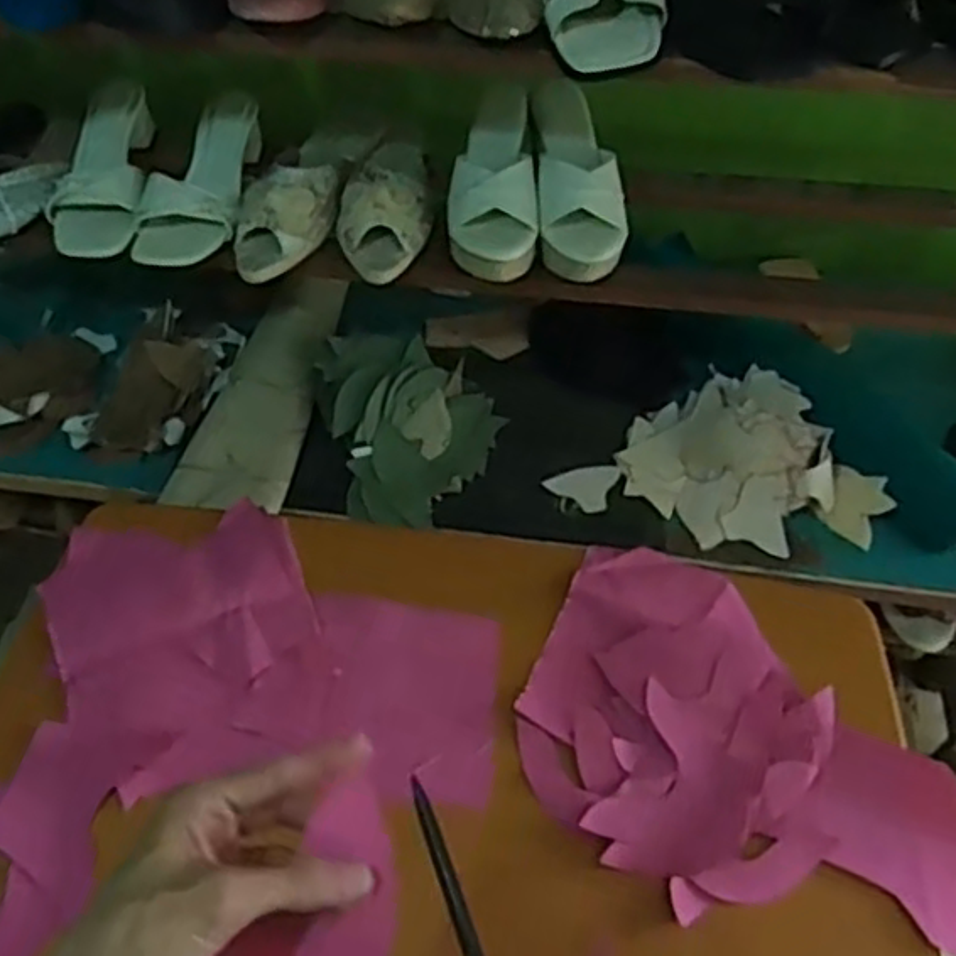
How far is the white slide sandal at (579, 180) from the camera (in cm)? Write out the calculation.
Opposite edges: (570, 80), (584, 283)
Actual size across the line of sight ≈ 19.8 cm
Size in the image = √((584 − 570)² + (283 − 80)²) = 203 px
Focal length ≈ 980 px
Distance = focal length × actual size / size in the image = 980 × 19.8 / 203 = 95.6 cm
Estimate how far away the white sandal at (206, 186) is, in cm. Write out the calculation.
Opposite edges: (229, 93), (169, 267)
Actual size across the line of sight ≈ 18.9 cm
Size in the image = √((229 − 169)² + (267 − 93)²) = 184 px
Distance = focal length × actual size / size in the image = 980 × 18.9 / 184 = 100.7 cm
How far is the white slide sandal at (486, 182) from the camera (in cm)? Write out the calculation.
Opposite edges: (489, 87), (502, 283)
Actual size across the line of sight ≈ 19.2 cm
Size in the image = √((502 − 489)² + (283 − 87)²) = 196 px
Distance = focal length × actual size / size in the image = 980 × 19.2 / 196 = 96.0 cm
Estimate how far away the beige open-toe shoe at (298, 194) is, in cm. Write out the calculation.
Opposite edges: (335, 123), (248, 283)
Actual size across the line of sight ≈ 18.3 cm
Size in the image = √((335 − 248)² + (283 − 123)²) = 182 px
Distance = focal length × actual size / size in the image = 980 × 18.3 / 182 = 98.5 cm
